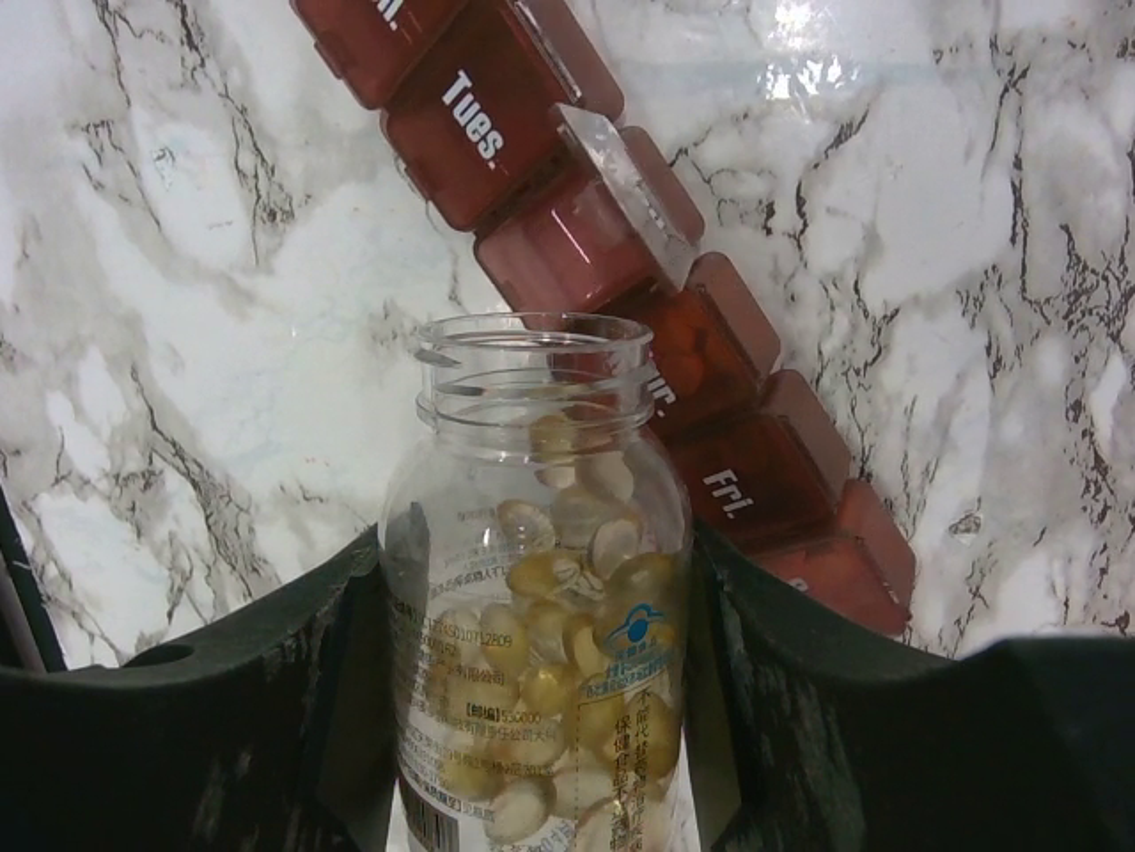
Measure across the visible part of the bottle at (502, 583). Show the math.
Actual span ~ 4.5 cm
Edges: (389, 583), (688, 583)
Apparent span = 688 - 389 = 299 px
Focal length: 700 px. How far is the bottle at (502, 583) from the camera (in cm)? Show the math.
Depth = focal length * actual span / apparent span = 700 * 4.5 / 299 = 10.5 cm
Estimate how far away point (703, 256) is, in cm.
13.7
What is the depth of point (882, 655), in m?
0.07
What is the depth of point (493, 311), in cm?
16.4
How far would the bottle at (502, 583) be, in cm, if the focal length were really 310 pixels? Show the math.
Depth = focal length * actual span / apparent span = 310 * 4.5 / 299 = 4.7 cm
